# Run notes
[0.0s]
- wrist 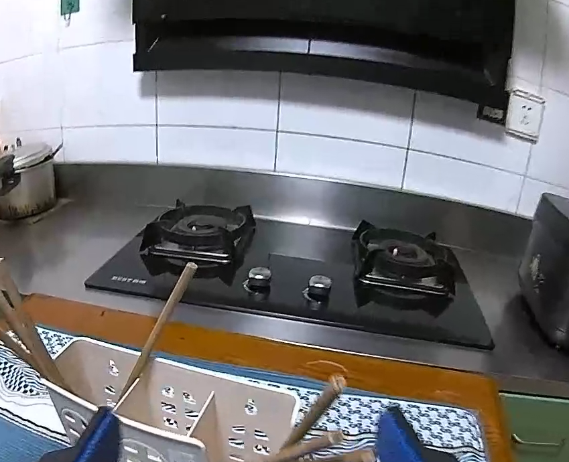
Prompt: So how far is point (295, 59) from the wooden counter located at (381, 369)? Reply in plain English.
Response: The wooden counter located at (381, 369) lies at a distance from point (295, 59) of about 69.7 cm.

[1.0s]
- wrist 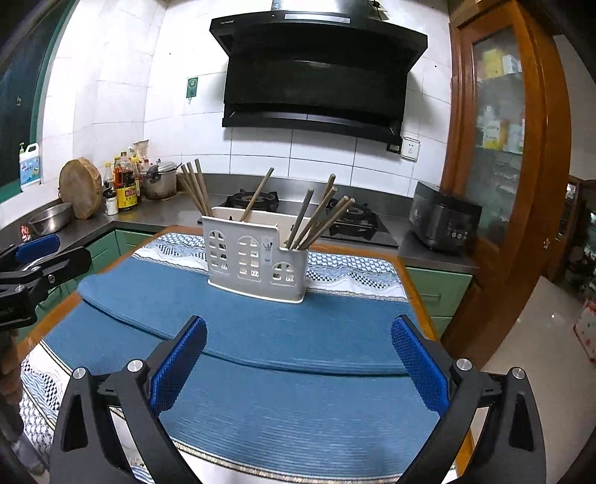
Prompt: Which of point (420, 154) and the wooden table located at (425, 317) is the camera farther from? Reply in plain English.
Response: Depth comparison of point (420, 154) and the wooden table located at (425, 317): the farther is point (420, 154).

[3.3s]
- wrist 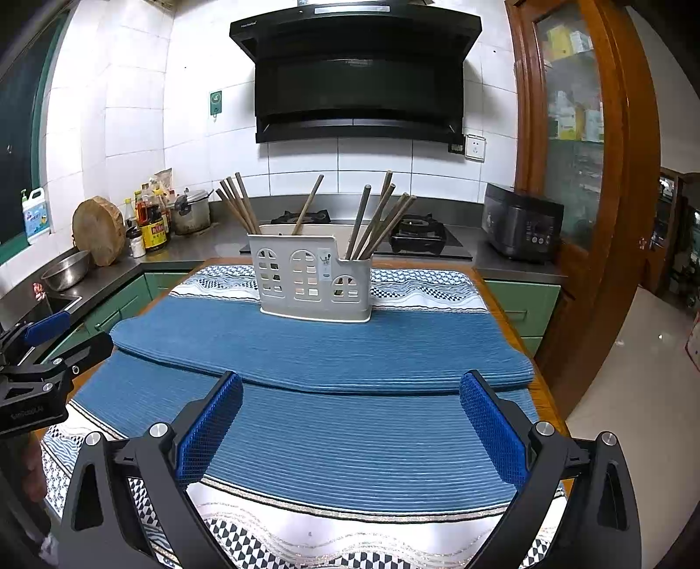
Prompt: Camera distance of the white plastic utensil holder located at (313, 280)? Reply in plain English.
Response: From where the picture was taken, the white plastic utensil holder located at (313, 280) is about 40.2 cm away.

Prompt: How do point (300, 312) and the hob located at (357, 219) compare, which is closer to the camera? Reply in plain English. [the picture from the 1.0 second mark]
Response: Checking point (300, 312) against the hob located at (357, 219), the one with less depth is point (300, 312).

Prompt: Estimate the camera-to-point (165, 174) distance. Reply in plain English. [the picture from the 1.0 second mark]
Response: Seen from the camera, point (165, 174) lies at a depth of 101.5 cm.

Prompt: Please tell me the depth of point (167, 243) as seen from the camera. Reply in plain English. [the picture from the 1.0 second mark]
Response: From where the picture was taken, point (167, 243) is about 57.0 cm away.

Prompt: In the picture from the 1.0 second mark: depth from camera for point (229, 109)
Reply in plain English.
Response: The z-distance from the camera to point (229, 109) is 96.7 cm.

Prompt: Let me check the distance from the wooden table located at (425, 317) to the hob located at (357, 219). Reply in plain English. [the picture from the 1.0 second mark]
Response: The estimated distance from the hob located at (357, 219) to the wooden table located at (425, 317) is 57.2 cm.

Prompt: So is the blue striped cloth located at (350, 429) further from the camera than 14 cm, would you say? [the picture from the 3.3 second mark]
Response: Yes

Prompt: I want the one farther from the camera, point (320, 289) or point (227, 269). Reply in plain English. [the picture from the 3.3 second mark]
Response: Depth comparison of point (320, 289) and point (227, 269): the farther is point (227, 269).

